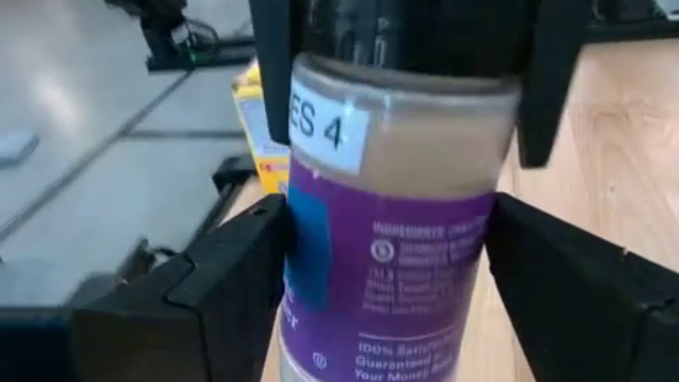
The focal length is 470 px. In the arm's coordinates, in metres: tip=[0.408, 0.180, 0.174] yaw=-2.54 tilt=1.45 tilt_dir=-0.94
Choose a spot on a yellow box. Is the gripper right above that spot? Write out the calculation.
Yellow box: pixel (245, 91)
Going straight down, the gripper lands at: (382, 210)
Offset right in the picture: about -0.080 m
Offset up in the picture: about 0.191 m
Picture right, in the arm's axes = (cos(yaw), sin(yaw)) = (cos(-2.54), sin(-2.54)) = (-0.824, -0.566)
Picture up, in the arm's axes = (-sin(yaw), cos(yaw)) = (0.566, -0.824)
Move = offset right * picture right + offset up * picture up = -0.080 * (-0.824, -0.566) + 0.191 * (0.566, -0.824) = (0.174, -0.112) m
New position = tip + move = (0.408, 0.180) + (0.174, -0.112) = (0.582, 0.068) m
Length of the move = sqrt(0.174^2 + (-0.112)^2) = 0.207 m
Lined up (within 0.02 m)? 0.207 >= 0.02, so no
